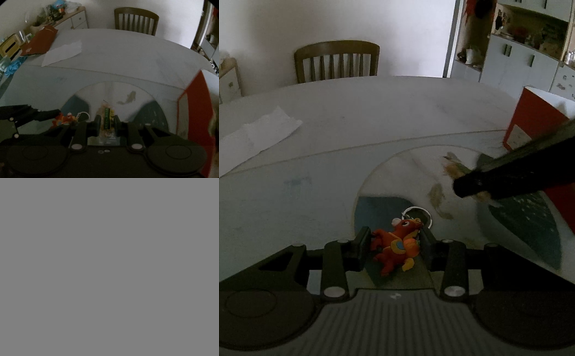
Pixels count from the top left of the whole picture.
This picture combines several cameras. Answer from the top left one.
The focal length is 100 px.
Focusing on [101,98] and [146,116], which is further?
[101,98]

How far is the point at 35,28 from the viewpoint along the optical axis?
1.583 ft

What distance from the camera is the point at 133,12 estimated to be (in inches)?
28.66

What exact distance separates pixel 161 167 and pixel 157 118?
0.570 ft

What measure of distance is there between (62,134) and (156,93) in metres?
0.216

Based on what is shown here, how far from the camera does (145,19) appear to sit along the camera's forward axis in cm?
76.2

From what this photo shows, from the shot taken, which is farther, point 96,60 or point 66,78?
point 96,60

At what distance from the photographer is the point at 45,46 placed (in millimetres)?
374

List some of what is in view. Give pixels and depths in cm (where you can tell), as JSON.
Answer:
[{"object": "brown bag", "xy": [41, 41], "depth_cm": 37.2}, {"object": "red box", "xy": [194, 109]}]

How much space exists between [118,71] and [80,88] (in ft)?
0.353

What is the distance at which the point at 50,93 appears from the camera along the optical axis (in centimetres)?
23.9

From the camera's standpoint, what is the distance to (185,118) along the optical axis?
0.485 feet

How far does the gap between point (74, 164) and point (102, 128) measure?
0.089 m

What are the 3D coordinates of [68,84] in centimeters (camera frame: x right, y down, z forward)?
(-10.1, -2.4, 25.2)

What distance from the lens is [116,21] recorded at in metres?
0.860

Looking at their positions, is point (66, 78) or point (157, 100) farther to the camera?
point (66, 78)

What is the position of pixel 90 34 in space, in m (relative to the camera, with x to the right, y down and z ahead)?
(-0.076, -0.264, 0.401)

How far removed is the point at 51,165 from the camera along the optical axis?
35 mm
